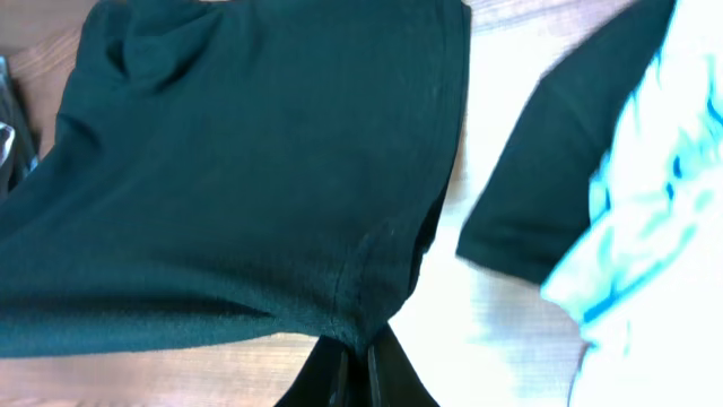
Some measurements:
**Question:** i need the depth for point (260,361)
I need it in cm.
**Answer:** 43 centimetres.

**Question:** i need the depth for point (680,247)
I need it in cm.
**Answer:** 26 centimetres.

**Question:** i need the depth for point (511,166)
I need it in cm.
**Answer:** 32 centimetres.

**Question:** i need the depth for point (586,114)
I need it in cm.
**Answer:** 29 centimetres.

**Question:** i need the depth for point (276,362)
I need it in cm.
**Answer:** 42 centimetres.

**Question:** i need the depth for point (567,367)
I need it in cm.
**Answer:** 32 centimetres.

